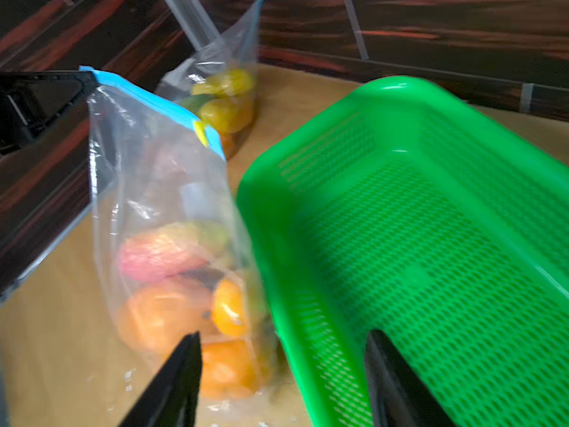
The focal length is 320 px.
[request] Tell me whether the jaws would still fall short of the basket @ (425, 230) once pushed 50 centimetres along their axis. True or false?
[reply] false
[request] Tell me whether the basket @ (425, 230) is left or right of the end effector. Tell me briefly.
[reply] Going by the photo, right.
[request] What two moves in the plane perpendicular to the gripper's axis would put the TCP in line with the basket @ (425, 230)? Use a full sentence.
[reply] It's 16.7 centimetres to the right and 13.0 centimetres down in the gripper's frame.
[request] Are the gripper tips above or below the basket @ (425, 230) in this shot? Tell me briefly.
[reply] The gripper tips appear below the basket @ (425, 230) in the shot.
